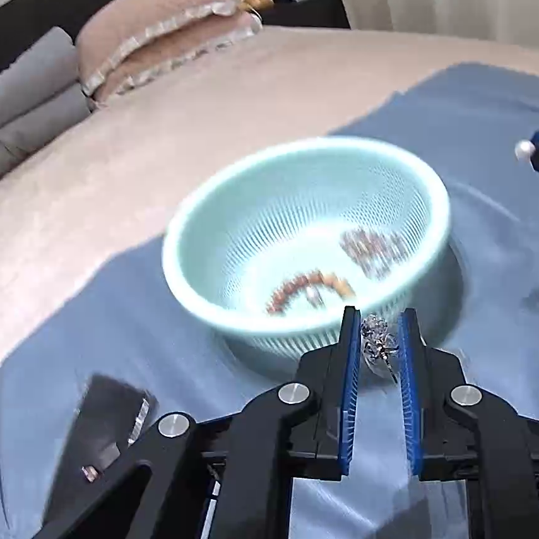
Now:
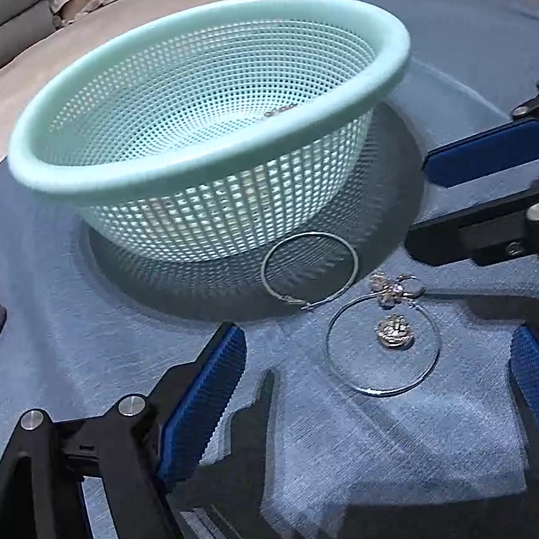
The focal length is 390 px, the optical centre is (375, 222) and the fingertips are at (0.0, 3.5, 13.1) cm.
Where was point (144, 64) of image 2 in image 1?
[240, 198]
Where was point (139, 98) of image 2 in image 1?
[237, 223]
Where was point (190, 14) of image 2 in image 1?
[269, 156]
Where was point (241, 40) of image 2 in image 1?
[314, 177]
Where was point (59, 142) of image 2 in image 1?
[193, 271]
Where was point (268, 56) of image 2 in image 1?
[338, 191]
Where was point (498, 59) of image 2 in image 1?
[510, 163]
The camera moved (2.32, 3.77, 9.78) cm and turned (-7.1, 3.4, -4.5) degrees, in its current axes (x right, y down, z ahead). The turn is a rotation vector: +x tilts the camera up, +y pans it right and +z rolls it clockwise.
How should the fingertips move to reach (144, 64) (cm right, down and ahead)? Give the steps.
In image 1: (240, 198)
Lens distortion: too large to triangulate
Estimated depth ≈ 21.3 cm
Right of the camera ≈ -15.6 cm
Down from the camera ≈ -10.7 cm
From the fingertips = (right, down, depth) - fingertips = (-15.6, -10.7, 21.3) - (0.0, 3.5, 13.1) = (-15.6, -14.2, 8.2) cm
Would closing now pinch that exact spot? no
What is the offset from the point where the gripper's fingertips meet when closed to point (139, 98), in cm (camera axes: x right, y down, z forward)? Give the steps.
In image 1: (237, 223)
Lens distortion: too large to triangulate
Estimated depth ≈ 21.8 cm
Right of the camera ≈ -16.0 cm
Down from the camera ≈ -8.4 cm
From the fingertips = (right, down, depth) - fingertips = (-16.0, -8.4, 21.8) - (0.0, 3.5, 13.1) = (-16.0, -11.9, 8.7) cm
Would closing now pinch that exact spot? no
